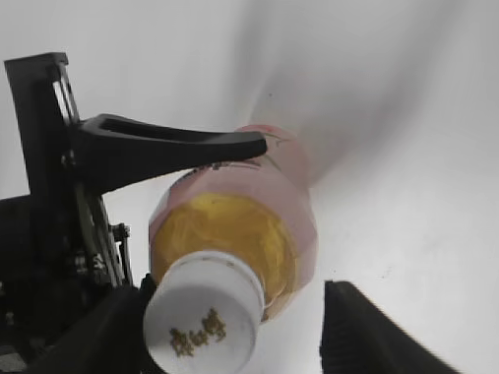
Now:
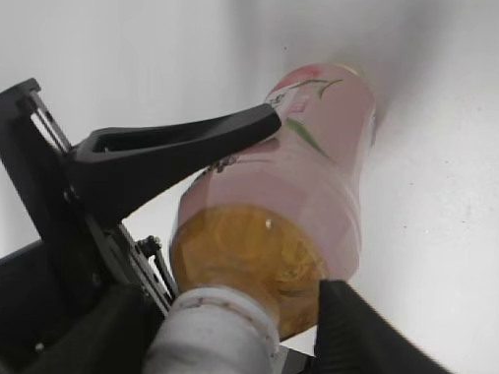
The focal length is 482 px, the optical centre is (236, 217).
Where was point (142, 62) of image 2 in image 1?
[137, 66]
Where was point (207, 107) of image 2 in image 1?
[187, 123]
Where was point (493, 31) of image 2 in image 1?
[441, 125]
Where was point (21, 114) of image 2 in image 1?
[46, 78]
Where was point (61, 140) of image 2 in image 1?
[73, 111]
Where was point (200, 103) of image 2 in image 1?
[181, 117]
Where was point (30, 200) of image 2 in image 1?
[31, 154]
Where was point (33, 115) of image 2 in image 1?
[56, 83]
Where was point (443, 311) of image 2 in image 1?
hidden
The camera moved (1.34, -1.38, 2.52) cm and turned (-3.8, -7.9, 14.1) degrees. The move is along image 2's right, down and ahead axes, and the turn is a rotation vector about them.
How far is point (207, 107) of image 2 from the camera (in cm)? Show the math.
Same point in image 1: (187, 123)
Lens distortion: small
Without the rotation = (187, 123) rotated by (3.8, 7.9, -14.1) degrees = (227, 97)
Shift in x = 227 - 207 = 20 px
Pixels from centre = 227 - 236 = -9 px
Depth = (focal length * move right - pixels from centre * move ahead) / shift = (482 * 1.34 - (-9) * 2.52) / 20 = (645.88 - (-22.68)) / 20 = 668.56 / 20 = 33.4 cm
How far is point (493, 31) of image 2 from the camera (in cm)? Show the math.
Same point in image 1: (441, 125)
Lens distortion: small
Without the rotation = (441, 125) rotated by (3.8, 7.9, -14.1) degrees = (493, 24)
Shift in y = 24 - 31 = -7 px, too small to triangulate
Estimated depth: about 24.3 cm
